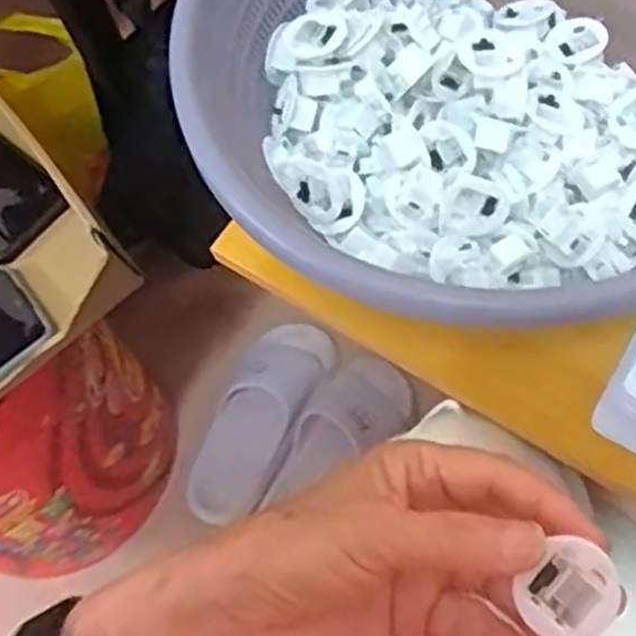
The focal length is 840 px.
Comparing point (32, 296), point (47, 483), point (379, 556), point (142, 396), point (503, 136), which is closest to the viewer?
point (379, 556)

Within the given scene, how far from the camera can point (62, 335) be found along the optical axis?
0.55 meters

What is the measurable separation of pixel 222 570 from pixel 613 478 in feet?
0.69

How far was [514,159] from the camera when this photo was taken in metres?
0.41

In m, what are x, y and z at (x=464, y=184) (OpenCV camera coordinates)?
(0.070, -0.064, 0.394)

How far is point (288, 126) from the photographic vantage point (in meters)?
0.42

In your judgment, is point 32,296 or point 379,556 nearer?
point 379,556

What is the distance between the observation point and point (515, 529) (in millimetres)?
268

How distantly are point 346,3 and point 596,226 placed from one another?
0.569 feet

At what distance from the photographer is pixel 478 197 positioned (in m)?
0.40

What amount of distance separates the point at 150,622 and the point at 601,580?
0.477 ft

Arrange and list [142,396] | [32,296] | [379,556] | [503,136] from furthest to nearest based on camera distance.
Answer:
[142,396]
[32,296]
[503,136]
[379,556]

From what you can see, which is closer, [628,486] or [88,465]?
[628,486]

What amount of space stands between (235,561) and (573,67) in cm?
29.3

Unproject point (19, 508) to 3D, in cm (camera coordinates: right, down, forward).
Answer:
(-23.3, 14.7, 71.3)

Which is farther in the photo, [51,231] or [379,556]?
[51,231]

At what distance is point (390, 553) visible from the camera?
269 mm

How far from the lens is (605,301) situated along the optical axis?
30.4cm

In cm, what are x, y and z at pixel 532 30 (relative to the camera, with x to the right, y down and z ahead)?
(11.7, -15.8, 43.9)

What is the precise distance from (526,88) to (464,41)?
4.0 cm

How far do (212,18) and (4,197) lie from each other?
849 mm

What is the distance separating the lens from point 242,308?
1.01 metres

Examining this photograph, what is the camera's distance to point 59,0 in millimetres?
739
